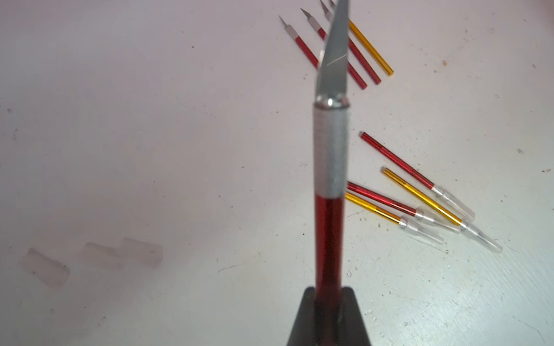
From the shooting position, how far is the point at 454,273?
10.50 inches

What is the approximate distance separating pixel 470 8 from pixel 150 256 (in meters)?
0.487

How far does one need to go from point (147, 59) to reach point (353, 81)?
9.78 inches

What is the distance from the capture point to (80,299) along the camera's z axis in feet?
0.968

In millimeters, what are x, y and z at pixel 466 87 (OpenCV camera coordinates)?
(241, -102, 313)

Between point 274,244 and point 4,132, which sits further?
point 4,132

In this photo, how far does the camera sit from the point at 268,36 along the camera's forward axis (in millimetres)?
351

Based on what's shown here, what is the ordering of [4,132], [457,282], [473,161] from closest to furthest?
[457,282] < [473,161] < [4,132]

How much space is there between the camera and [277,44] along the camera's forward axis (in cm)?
34.7

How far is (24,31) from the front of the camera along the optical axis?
1.233 feet

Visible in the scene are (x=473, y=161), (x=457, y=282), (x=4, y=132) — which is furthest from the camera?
(x=4, y=132)

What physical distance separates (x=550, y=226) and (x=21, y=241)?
1.751 feet

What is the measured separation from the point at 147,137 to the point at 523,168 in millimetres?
427

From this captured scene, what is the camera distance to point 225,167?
0.313 m

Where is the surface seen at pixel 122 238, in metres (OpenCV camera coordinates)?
(-0.143, 0.057, 0.305)

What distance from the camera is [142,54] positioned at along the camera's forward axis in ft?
1.171

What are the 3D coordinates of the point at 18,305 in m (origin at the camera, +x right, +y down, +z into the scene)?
(-0.220, 0.106, 0.299)

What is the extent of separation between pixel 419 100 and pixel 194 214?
0.924 ft

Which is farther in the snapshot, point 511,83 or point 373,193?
point 511,83

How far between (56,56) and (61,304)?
25.5 cm

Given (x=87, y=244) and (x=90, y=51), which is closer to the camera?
(x=87, y=244)

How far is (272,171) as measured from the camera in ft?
1.011

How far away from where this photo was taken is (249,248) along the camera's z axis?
0.291 meters
